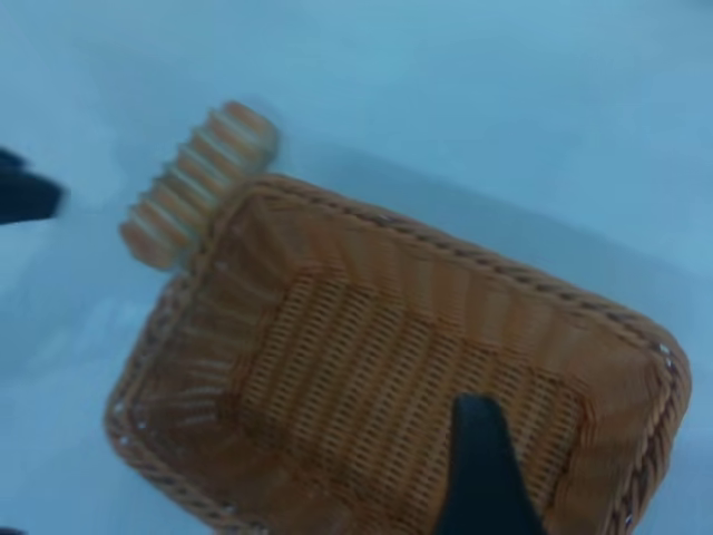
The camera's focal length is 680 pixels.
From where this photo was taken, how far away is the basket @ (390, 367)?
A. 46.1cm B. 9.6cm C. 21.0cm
A
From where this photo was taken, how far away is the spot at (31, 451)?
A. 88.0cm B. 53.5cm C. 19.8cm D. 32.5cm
B
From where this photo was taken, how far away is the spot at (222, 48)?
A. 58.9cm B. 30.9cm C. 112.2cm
A
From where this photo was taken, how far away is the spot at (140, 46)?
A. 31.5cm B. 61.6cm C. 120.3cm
B
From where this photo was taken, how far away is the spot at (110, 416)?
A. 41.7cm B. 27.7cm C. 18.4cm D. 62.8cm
A
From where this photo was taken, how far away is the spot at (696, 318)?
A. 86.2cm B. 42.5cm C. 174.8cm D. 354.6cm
B
